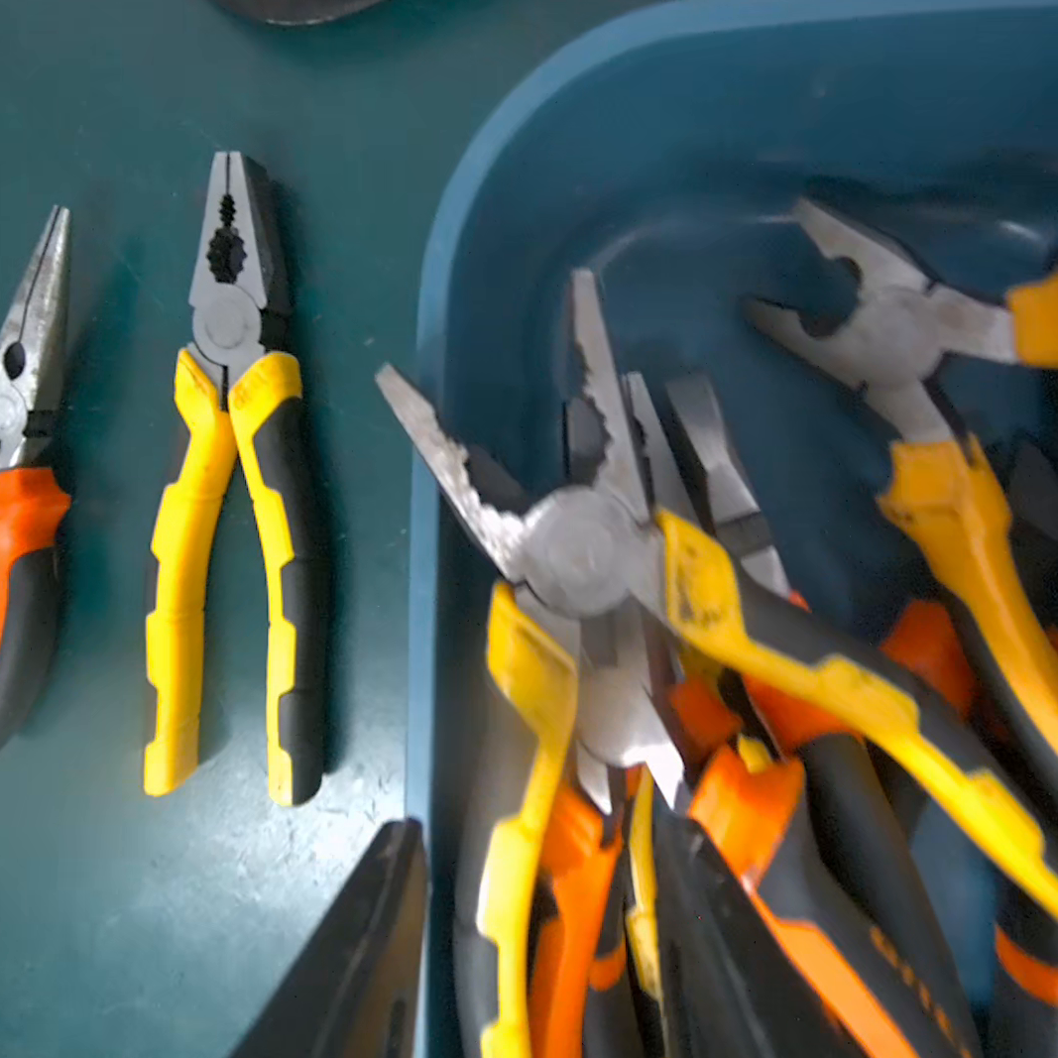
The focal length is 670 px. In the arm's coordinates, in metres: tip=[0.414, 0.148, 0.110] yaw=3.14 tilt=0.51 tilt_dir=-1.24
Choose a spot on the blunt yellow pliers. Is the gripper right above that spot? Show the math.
Blunt yellow pliers: pixel (235, 384)
Going straight down, the gripper lands at: (574, 795)
Offset right in the image ~ -0.101 m
Offset up in the image ~ 0.080 m
Image right, in the arm's axes = (cos(yaw), sin(yaw)) = (cos(3.14), sin(3.14)) = (-1.000, 0.002)
Image up, in the arm's axes = (-sin(yaw), cos(yaw)) = (-0.002, -1.000)
Move = offset right * image right + offset up * image up = -0.101 * (-1.000, 0.002) + 0.080 * (-0.002, -1.000) = (0.101, -0.080) m
Target = tip + move = (0.414, 0.148) + (0.101, -0.080) = (0.515, 0.068) m
Length of the move = sqrt(0.101**2 + (-0.080)**2) = 0.129 m
Lined up (within 0.02 m)? 0.129 >= 0.02, so no
